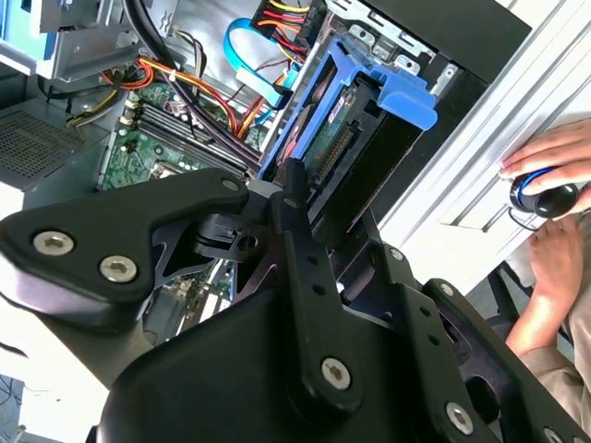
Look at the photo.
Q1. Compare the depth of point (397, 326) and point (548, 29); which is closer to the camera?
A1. Between point (397, 326) and point (548, 29), the lens is nearest to point (397, 326).

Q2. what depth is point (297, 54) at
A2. The picture puts point (297, 54) at a depth of 28 cm.

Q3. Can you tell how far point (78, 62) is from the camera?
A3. Point (78, 62) is at a depth of 27 cm.

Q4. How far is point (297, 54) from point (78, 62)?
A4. The distance from point (297, 54) to point (78, 62) is 16 cm.

